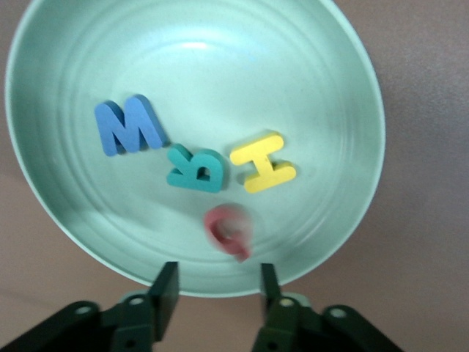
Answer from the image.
- Quick check: width of the teal letter at (198, 167) (inches)? Reply in plain English.
- Probably around 1.2 in.
- Of the red letter at (229, 233) and the teal letter at (198, 167), which lies nearer to the camera? Reply in plain English.
- The teal letter is closer to the camera.
